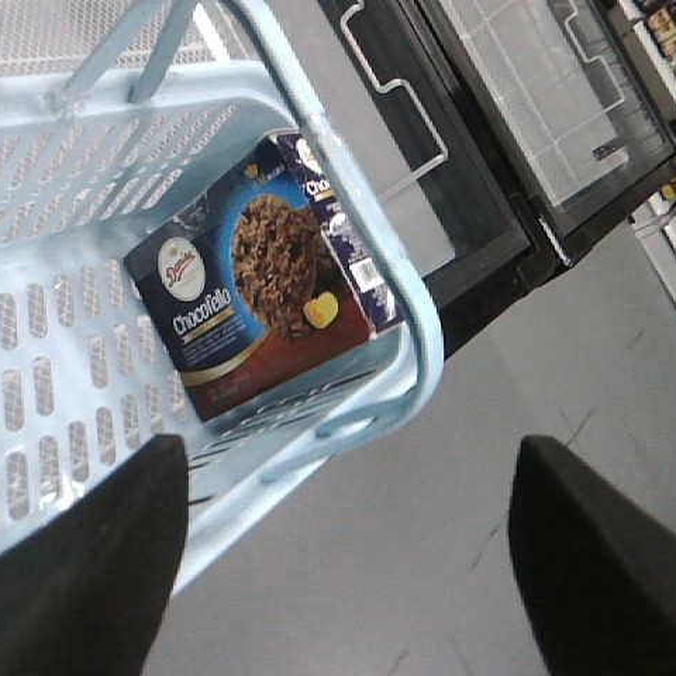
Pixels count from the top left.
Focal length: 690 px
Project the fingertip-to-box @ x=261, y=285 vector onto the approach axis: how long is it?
28 cm.

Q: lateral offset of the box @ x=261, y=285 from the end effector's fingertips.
Left by 5 cm.

